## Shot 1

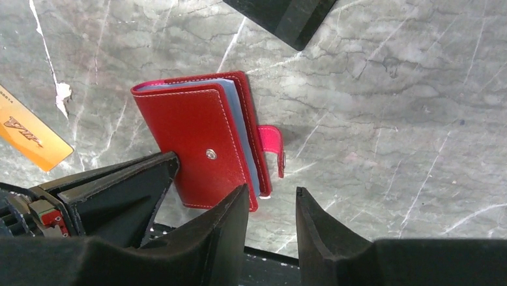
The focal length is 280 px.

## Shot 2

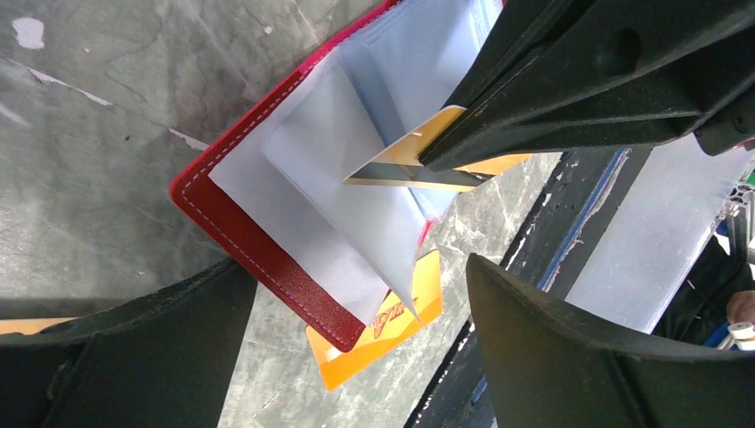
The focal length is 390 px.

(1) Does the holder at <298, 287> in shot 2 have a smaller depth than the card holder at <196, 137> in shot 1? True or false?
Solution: True.
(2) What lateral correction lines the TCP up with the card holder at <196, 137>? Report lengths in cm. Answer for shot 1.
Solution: 5.4 cm to the left.
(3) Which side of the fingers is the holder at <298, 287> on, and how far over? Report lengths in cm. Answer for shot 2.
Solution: 2.2 cm to the left.
